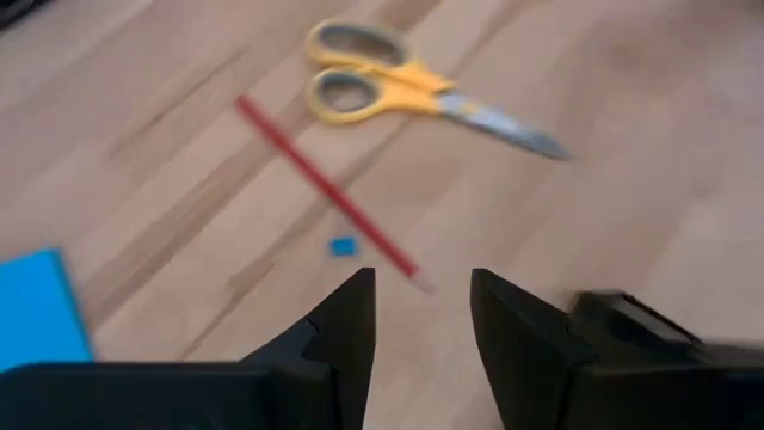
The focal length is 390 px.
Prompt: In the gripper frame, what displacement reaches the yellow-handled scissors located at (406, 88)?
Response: right: 4 mm; up: 45 mm; forward: 175 mm

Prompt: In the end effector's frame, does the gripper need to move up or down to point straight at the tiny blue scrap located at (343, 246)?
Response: down

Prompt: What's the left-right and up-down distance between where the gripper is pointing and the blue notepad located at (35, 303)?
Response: left: 197 mm; down: 60 mm

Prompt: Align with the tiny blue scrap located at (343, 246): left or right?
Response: left

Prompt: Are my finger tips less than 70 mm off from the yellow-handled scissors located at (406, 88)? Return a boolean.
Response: false

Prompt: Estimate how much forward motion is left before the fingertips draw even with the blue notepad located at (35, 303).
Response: 79 mm

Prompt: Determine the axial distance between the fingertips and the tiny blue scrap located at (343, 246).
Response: 118 mm

